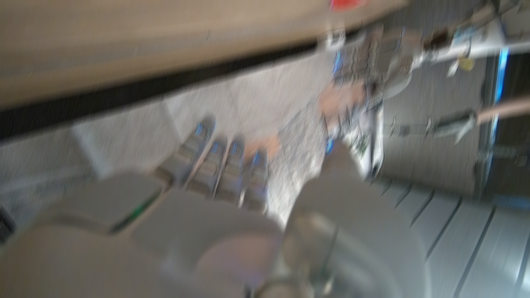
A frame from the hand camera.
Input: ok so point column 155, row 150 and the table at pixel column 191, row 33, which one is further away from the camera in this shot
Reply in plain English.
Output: Point column 155, row 150 sits farther back.
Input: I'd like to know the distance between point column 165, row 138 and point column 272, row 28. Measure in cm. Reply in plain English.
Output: I'd say 44.4 cm.
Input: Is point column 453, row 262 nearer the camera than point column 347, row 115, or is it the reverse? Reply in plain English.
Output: The nearer one is point column 347, row 115.
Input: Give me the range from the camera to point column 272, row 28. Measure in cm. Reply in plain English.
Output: Roughly 50.2 cm.
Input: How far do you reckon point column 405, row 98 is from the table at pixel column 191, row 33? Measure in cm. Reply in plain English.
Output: Straight line: 218.0 cm.
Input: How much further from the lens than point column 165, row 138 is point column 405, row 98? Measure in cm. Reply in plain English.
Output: It's 123.7 cm farther away.
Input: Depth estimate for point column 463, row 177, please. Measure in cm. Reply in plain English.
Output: 171.3 cm from the camera.
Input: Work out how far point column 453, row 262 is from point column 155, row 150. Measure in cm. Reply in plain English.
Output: They're about 205.1 cm apart.
